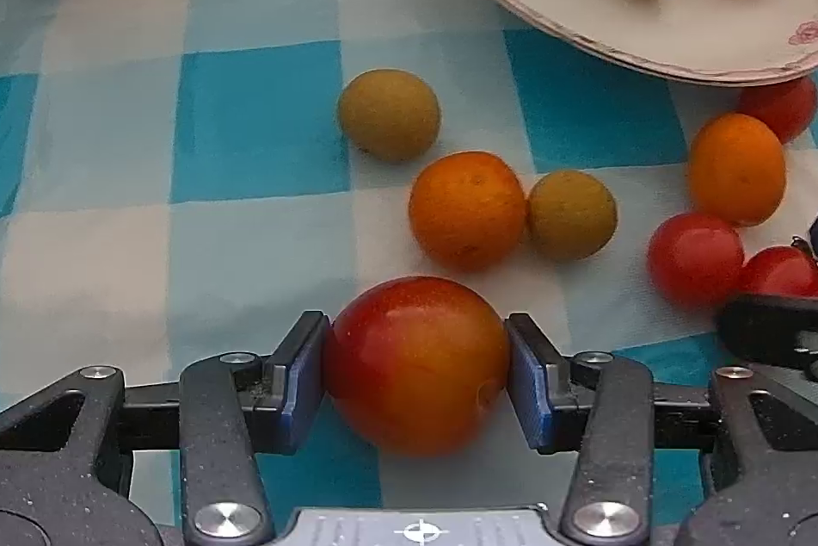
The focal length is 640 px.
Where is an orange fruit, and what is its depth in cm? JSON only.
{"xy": [467, 207], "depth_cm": 16.5}
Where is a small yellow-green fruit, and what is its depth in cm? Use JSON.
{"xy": [386, 110], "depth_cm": 18.2}
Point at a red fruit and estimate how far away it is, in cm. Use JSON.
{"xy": [691, 251], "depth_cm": 16.7}
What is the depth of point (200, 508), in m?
0.06
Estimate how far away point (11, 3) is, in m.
0.22
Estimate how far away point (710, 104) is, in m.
0.21
